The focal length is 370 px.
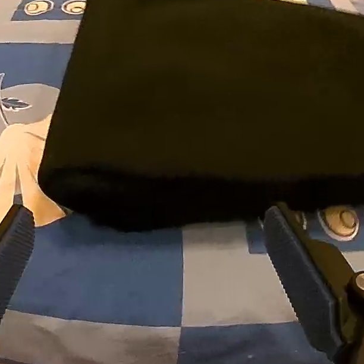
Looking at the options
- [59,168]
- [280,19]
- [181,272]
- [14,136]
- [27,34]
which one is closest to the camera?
[59,168]

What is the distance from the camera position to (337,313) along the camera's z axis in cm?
7.5

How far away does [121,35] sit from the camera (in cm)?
25.5

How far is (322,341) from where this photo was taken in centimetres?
7.7

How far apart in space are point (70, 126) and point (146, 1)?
0.496 feet

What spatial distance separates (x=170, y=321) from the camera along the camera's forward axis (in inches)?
7.75

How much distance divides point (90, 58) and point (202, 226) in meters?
0.137

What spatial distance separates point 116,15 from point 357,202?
239mm

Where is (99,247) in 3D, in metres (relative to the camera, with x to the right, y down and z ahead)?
(-0.048, 0.040, 0.212)

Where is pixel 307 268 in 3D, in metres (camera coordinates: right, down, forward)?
(0.033, 0.024, 0.091)

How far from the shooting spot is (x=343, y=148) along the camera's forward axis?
224 millimetres

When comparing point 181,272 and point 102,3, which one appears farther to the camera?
point 102,3

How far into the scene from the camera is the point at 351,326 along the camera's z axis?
0.235 ft

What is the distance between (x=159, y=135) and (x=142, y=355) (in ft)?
0.420

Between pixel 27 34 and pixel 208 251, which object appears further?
pixel 27 34

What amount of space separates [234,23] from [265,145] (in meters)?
0.121

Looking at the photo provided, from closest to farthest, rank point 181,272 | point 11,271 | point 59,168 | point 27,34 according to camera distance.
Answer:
point 11,271 < point 59,168 < point 181,272 < point 27,34

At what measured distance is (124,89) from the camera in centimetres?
22.5

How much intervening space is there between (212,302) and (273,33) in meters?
0.210

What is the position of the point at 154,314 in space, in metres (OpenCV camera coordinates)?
(-0.014, 0.076, 0.198)

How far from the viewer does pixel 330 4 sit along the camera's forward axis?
44.1cm

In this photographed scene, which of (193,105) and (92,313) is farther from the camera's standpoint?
(193,105)

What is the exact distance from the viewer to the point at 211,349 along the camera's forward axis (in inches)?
7.63
